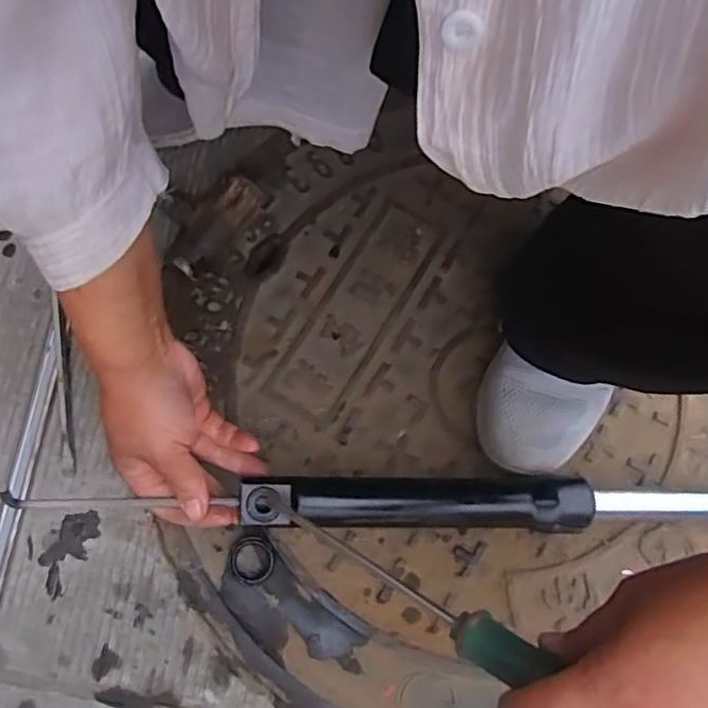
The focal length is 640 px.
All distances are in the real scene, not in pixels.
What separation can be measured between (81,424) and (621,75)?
17.28 inches

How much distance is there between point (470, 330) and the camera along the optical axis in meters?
0.567

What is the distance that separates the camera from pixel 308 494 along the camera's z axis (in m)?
0.437

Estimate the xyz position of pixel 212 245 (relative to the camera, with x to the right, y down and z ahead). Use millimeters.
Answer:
(-120, -89, 537)

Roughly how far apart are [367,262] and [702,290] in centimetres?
28.6

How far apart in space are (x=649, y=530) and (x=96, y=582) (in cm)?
43.9

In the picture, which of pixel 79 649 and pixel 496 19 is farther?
pixel 79 649

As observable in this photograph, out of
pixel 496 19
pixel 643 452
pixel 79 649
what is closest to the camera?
pixel 496 19

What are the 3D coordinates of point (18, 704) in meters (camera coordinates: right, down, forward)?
(-0.246, 0.257, 0.424)

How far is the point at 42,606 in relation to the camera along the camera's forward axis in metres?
0.447

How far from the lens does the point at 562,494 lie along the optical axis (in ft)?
1.545

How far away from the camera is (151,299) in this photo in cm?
37.7

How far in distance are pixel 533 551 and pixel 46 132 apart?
439mm

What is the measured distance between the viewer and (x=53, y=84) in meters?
0.289

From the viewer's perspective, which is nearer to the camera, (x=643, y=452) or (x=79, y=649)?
(x=79, y=649)

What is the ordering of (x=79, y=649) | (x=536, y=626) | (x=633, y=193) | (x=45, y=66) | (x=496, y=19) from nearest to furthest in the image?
(x=496, y=19) < (x=633, y=193) < (x=45, y=66) < (x=79, y=649) < (x=536, y=626)

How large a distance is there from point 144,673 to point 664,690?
13.92 inches

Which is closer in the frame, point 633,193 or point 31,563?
point 633,193

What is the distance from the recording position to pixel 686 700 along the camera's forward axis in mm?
235

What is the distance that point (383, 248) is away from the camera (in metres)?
0.586

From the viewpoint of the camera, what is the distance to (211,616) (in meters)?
0.459

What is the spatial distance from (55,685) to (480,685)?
31.5 centimetres

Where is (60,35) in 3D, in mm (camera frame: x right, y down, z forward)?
(-131, -139, 285)
